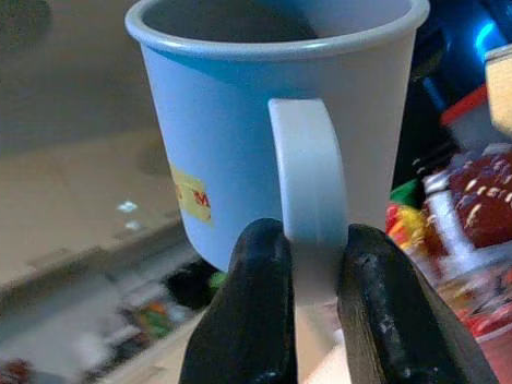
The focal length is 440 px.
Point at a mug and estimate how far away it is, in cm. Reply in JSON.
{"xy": [278, 70], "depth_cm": 9.9}
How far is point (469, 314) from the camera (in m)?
0.307
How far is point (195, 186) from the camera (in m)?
0.132
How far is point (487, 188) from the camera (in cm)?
36.3
